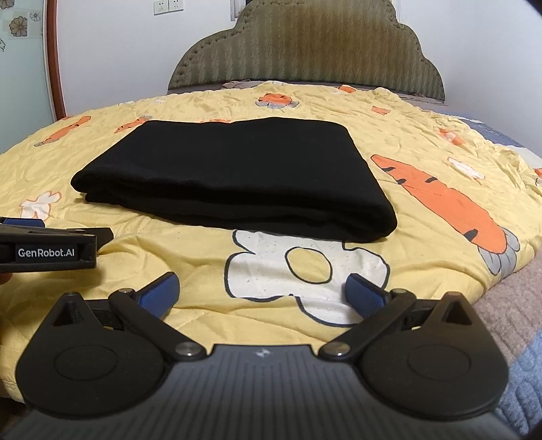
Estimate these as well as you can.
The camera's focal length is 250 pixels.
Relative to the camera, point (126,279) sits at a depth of 14 centimetres.
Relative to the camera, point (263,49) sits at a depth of 124 centimetres.
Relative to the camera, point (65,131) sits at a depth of 48 centimetres.
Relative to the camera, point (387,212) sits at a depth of 16 centimetres.
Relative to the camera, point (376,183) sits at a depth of 20 centimetres.
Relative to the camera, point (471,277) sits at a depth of 14 centimetres.
